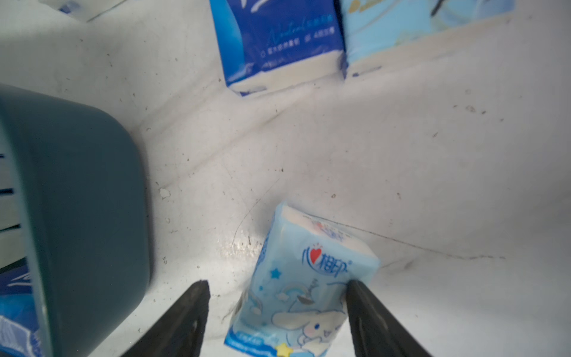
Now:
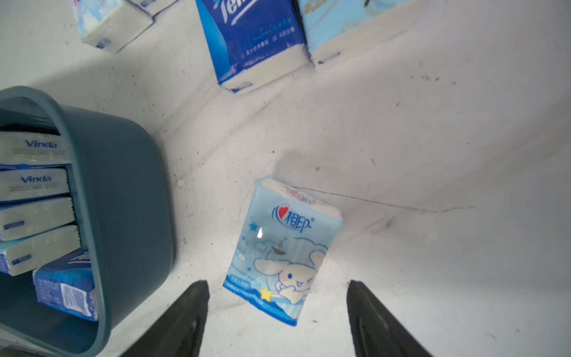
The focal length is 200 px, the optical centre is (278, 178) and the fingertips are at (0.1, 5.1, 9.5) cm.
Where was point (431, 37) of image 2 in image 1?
[484, 62]
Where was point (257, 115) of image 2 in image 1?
[267, 125]
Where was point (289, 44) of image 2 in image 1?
[324, 49]
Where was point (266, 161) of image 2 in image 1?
[272, 180]
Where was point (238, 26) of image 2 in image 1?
[261, 14]
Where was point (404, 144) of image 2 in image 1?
[436, 180]
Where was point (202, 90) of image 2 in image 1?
[198, 85]
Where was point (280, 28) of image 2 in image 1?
[316, 27]
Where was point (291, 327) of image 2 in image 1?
out of view
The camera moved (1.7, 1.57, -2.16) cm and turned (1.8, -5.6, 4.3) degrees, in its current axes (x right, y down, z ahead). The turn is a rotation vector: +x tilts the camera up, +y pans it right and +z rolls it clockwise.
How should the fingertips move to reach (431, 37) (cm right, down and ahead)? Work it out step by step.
In image 1: (484, 62)
Lens distortion: small
With the camera's turn undone = (484, 62) rotated by (-1.8, 5.6, -4.3) degrees = (513, 41)
Disparity in x = 513 - 431 = 82 px
Pixels from centre = 513 - 278 = 235 px
Depth = (focal length * move right - pixels from centre * move ahead) / disparity = (200 * 1.7 - 235 * (-2.16)) / 82 = (340 - (-507.6)) / 82 = 847.6 / 82 = 10.3 cm
Right of the camera ~ 7.9 cm
Down from the camera ~ -6.8 cm
From the fingertips = (right, down, depth) - fingertips = (7.9, -6.8, 10.3) - (0.1, 5.1, 9.5) = (7.8, -11.9, 0.8) cm
Is that point where the fingertips would close? no
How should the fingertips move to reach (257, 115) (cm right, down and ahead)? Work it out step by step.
In image 1: (267, 125)
Lens distortion: small
With the camera's turn undone = (267, 125) rotated by (-1.8, 5.6, -4.3) degrees = (283, 132)
Disparity in x = 283 - 257 = 26 px
Pixels from centre = 283 - 278 = 5 px
Depth = (focal length * move right - pixels from centre * move ahead) / disparity = (200 * 1.7 - 5 * (-2.16)) / 26 = (340 - (-10.8)) / 26 = 350.8 / 26 = 13.5 cm
Right of the camera ~ -1.4 cm
Down from the camera ~ -4.0 cm
From the fingertips = (right, down, depth) - fingertips = (-1.4, -4.0, 13.5) - (0.1, 5.1, 9.5) = (-1.5, -9.1, 4.0) cm
Is that point where the fingertips would close? no
